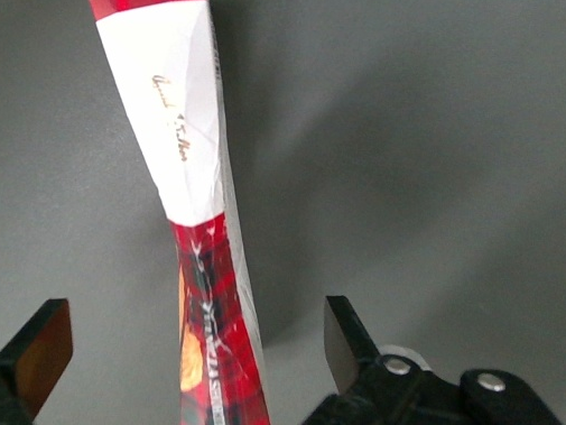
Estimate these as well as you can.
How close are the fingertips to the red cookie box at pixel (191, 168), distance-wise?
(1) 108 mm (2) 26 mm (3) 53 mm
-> (3) 53 mm
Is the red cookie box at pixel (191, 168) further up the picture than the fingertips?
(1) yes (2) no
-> (1) yes
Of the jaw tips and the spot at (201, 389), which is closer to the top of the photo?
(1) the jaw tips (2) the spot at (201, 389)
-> (1) the jaw tips
